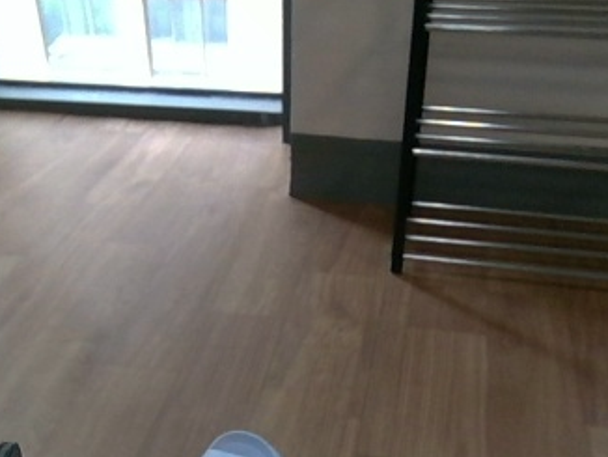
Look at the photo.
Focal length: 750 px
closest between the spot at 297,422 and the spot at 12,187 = The spot at 297,422.
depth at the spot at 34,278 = 109.3cm.
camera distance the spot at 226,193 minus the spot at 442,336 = 39.7cm.
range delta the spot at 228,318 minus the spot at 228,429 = 19.8cm.
